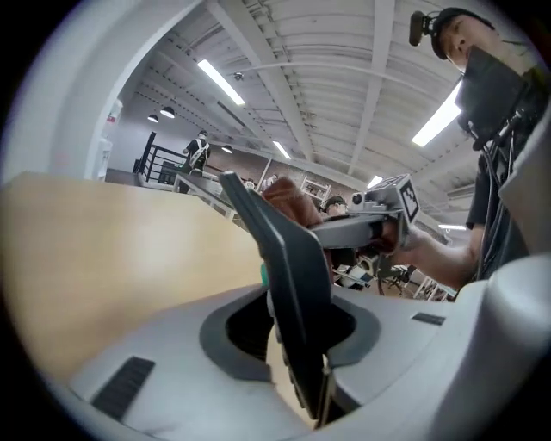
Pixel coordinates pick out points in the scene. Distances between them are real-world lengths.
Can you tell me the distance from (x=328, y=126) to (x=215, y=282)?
364.0cm

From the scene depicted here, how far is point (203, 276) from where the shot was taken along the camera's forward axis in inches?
10.06

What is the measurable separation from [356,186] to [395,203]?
15.666ft

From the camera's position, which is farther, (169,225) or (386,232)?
(169,225)

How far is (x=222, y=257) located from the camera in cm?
35.5

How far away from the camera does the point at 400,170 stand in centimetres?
271.9

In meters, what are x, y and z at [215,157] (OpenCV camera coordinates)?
(-3.069, -2.581, 4.952)

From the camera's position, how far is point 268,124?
382.0 centimetres

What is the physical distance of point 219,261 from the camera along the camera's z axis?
33.4 cm

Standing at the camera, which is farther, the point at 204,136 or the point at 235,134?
the point at 235,134

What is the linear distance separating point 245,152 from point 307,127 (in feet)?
9.30

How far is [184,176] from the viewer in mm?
1337

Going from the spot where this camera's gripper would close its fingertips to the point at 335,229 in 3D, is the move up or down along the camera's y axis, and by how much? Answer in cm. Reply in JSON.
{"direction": "up", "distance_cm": 3.9}

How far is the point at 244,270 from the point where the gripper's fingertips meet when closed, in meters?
0.29

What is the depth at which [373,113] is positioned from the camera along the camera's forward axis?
1443mm

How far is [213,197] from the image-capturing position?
1.07 meters

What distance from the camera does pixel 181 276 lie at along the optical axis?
0.22 m

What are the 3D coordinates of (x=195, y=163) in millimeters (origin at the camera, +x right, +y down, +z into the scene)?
(-1720, -1014, 2077)

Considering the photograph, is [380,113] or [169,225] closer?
[169,225]

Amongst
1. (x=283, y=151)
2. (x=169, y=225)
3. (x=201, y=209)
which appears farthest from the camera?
(x=283, y=151)

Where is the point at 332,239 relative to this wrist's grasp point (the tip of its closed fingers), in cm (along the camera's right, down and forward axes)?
(4.2, -2.8, 2.4)

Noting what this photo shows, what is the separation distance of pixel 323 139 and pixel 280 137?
1812 mm

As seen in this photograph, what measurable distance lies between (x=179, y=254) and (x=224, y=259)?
0.12 meters

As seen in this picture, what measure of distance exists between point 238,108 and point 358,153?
12.057 ft

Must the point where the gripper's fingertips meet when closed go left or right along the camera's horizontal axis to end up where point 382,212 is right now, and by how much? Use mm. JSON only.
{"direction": "right", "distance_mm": 118}

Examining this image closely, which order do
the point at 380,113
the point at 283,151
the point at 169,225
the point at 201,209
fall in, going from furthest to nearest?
the point at 283,151 > the point at 380,113 > the point at 201,209 > the point at 169,225

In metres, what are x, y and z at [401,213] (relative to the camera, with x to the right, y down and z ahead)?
(0.149, -0.004, 0.135)
